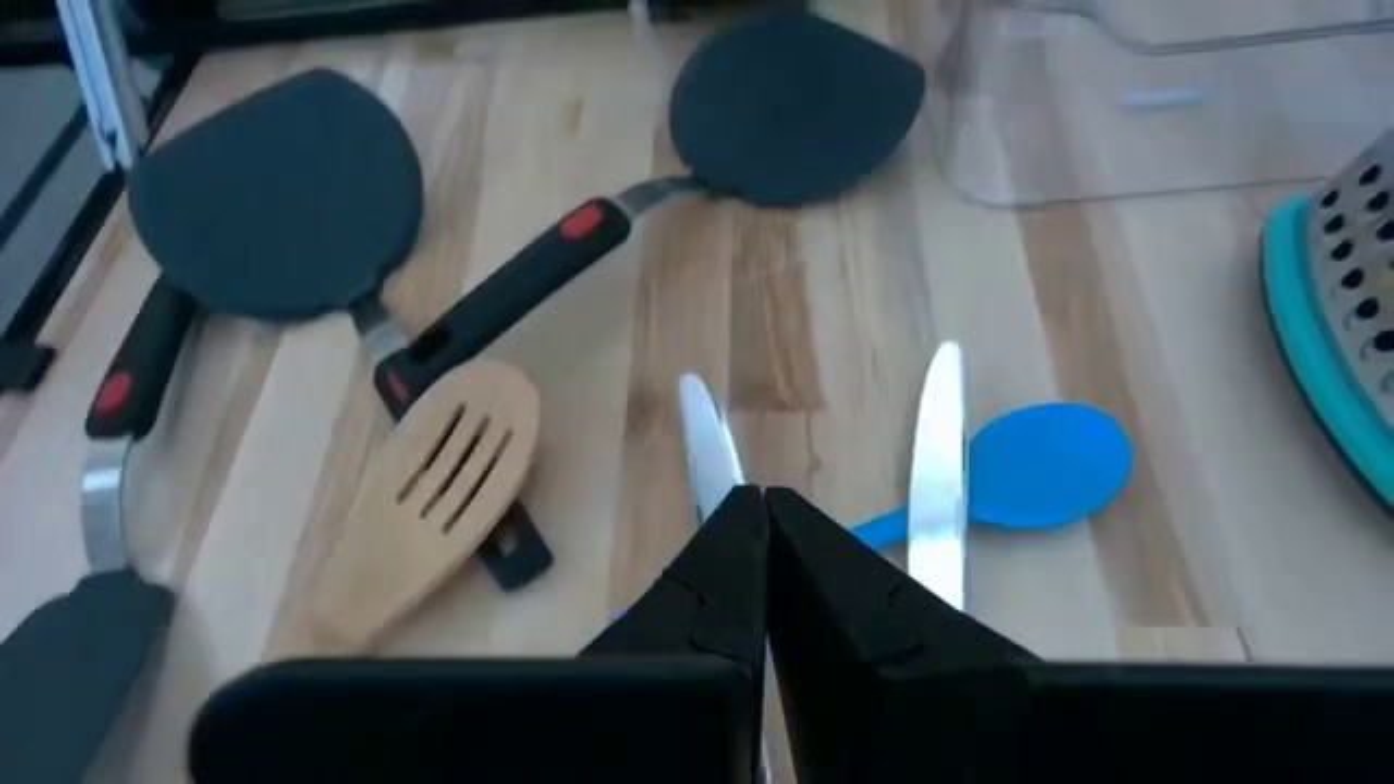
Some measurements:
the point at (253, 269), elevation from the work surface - 23 millimeters
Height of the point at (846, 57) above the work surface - 26 millimeters
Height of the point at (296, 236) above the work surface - 26 millimeters
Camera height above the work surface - 258 millimeters
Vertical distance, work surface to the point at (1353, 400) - 24 millimeters
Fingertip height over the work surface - 154 millimeters
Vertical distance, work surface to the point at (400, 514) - 23 millimeters
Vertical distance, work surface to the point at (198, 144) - 57 millimeters
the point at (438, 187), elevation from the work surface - 0 millimeters
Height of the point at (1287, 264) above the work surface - 24 millimeters
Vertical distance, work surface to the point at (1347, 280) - 39 millimeters
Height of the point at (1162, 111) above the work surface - 0 millimeters
